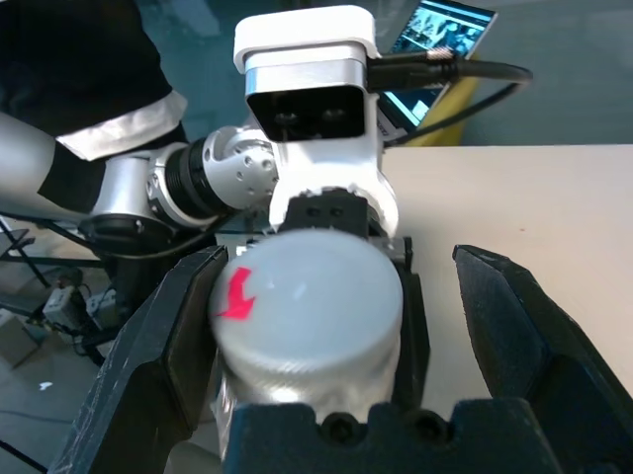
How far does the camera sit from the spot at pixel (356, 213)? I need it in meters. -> About 0.169 m
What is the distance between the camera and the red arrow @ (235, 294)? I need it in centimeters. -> About 10.3 cm
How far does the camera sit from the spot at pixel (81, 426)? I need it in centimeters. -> About 6.3 cm
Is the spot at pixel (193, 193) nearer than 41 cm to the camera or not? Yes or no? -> Yes
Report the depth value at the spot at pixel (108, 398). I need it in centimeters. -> About 6.6 cm
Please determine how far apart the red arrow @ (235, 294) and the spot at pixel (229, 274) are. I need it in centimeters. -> About 0.8 cm
